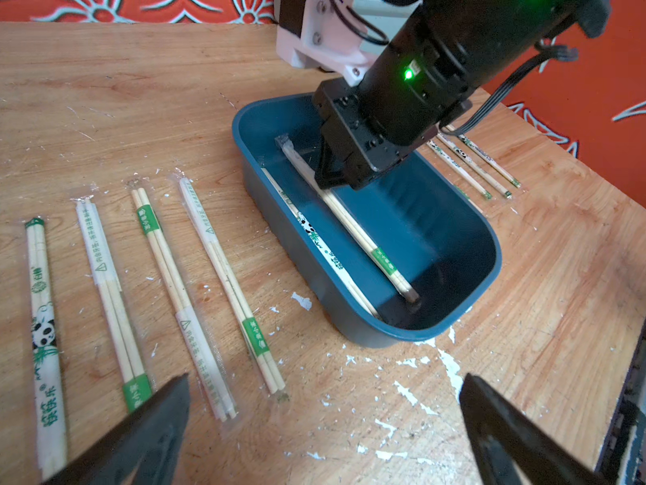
Tell me how far the end effector's fingertips are from the blue storage box at <419, 218>.
a) 34.2 cm b) 16.2 cm c) 23.5 cm
Answer: c
